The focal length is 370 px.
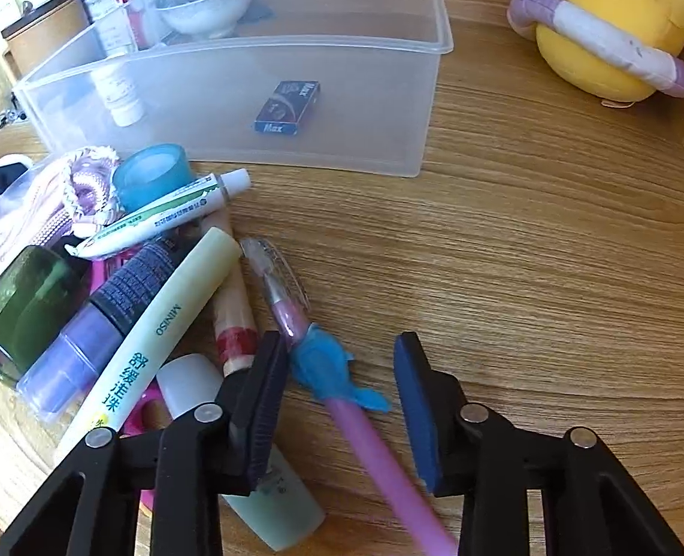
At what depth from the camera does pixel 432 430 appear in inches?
2.92

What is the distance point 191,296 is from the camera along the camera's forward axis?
0.118 metres

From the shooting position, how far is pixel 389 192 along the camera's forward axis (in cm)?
17.3

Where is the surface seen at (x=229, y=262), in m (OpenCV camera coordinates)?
(-0.040, -0.005, 0.127)

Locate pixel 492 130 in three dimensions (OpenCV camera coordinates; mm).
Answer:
(92, -88, 198)

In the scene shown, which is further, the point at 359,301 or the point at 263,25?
the point at 263,25

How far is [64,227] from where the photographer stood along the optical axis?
14.8 cm

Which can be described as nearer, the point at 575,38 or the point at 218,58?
the point at 218,58

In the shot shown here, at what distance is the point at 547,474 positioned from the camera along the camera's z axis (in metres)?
0.063

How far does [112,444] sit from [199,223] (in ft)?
0.335

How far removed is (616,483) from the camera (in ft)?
0.166

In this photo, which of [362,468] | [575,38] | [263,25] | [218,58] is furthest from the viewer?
[263,25]

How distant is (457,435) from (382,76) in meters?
0.127

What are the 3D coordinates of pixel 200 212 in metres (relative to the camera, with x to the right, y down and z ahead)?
(-0.058, -0.026, 0.143)

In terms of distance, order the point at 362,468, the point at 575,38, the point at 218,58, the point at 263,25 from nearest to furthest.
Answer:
1. the point at 362,468
2. the point at 218,58
3. the point at 575,38
4. the point at 263,25

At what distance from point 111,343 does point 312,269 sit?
0.084m

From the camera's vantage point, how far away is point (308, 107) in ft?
0.492

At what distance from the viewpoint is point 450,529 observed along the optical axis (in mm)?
96

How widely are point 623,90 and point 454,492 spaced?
27.0cm

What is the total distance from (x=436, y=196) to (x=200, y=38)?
0.919 ft

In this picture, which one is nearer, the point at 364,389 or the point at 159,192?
the point at 364,389

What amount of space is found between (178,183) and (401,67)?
0.107 metres

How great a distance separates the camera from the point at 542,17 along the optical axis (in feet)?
0.564
